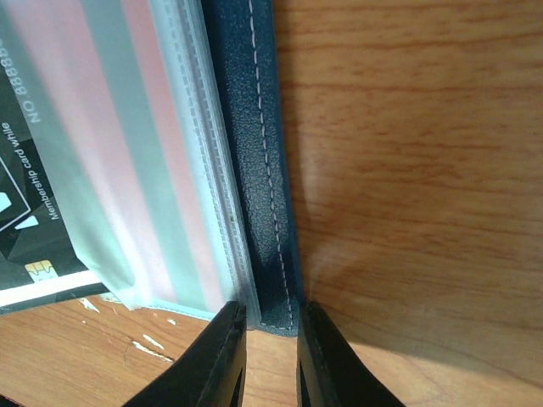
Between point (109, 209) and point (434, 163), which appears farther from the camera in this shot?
point (109, 209)

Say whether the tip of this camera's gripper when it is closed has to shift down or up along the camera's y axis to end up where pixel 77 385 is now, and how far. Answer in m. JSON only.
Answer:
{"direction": "down", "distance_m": 0.070}

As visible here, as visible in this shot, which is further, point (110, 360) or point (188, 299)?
point (110, 360)

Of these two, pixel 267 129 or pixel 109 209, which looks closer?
pixel 267 129

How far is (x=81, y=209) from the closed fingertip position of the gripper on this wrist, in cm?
6.5

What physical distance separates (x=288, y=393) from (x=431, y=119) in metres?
0.100

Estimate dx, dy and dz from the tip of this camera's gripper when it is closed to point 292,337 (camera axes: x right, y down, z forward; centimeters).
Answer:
(0.5, 0.9, 0.7)

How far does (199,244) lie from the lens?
0.286 feet

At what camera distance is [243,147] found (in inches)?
2.92

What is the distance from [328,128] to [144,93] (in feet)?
0.136

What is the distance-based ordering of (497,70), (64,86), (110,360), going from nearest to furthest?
(497,70) < (64,86) < (110,360)

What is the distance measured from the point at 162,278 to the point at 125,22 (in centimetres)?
6.8

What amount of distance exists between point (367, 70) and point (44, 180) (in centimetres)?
9.4

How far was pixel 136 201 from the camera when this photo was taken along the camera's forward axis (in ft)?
0.292

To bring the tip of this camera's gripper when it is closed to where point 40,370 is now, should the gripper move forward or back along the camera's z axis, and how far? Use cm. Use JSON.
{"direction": "forward", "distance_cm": 10.1}

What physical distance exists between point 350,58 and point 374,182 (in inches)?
1.02

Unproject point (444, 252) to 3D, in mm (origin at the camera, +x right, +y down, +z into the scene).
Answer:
(38, 11, 72)

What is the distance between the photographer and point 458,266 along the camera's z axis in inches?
2.86

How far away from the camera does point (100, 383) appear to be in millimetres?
171

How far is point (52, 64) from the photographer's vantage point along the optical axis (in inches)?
3.12

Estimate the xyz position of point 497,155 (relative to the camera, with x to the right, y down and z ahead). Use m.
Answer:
(0.042, -0.009, 0.061)

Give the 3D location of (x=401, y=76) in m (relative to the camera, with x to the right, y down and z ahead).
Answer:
(0.024, -0.023, 0.062)

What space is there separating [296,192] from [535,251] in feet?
0.165

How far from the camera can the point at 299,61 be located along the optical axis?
0.068 meters

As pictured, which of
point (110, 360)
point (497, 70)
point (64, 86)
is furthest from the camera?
point (110, 360)

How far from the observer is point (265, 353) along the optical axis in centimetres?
11.0

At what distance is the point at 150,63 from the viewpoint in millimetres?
70
